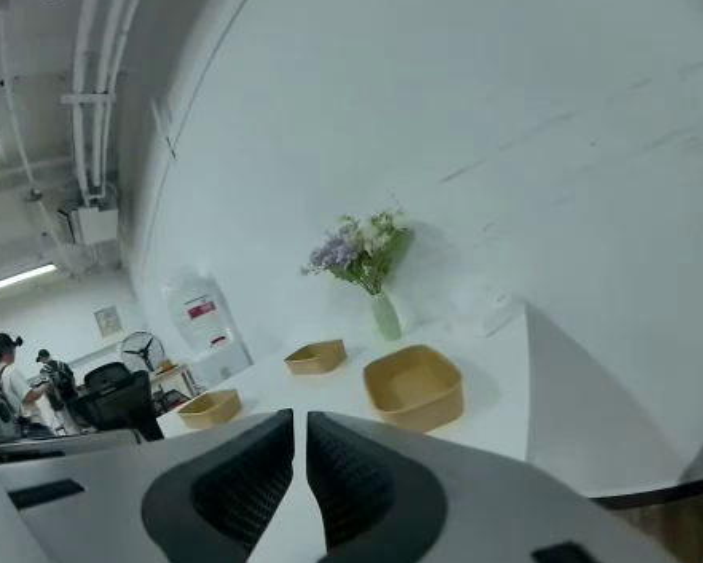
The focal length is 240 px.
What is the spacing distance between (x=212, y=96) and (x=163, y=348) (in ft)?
14.184

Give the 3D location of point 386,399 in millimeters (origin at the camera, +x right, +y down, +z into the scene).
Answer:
(59, 182, 356)

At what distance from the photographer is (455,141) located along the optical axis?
0.496m

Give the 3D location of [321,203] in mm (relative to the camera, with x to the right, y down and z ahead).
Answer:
(-89, -246, 735)

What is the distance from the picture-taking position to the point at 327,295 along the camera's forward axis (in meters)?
0.827

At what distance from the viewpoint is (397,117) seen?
541mm

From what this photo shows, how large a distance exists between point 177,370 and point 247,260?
69.20 inches

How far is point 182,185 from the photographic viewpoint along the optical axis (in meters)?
1.249

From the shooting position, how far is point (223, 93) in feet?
2.706

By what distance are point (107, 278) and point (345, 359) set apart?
5.914 meters

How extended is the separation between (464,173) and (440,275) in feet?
0.796

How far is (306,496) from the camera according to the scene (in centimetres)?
20.7

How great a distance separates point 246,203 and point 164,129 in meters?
1.143

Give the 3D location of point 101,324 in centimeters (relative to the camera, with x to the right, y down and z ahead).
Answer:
(-503.7, 84.7, 323.2)

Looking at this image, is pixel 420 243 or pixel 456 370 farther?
pixel 420 243

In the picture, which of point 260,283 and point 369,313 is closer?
point 369,313

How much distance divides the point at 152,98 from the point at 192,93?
833mm

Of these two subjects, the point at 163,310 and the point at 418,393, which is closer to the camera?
the point at 418,393

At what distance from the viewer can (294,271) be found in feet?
2.901

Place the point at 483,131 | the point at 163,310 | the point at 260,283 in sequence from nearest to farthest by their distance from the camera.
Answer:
the point at 483,131, the point at 260,283, the point at 163,310

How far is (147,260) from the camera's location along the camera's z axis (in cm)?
230.0

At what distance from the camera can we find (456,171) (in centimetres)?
51.6

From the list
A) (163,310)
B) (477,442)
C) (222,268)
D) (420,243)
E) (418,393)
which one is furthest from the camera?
(163,310)
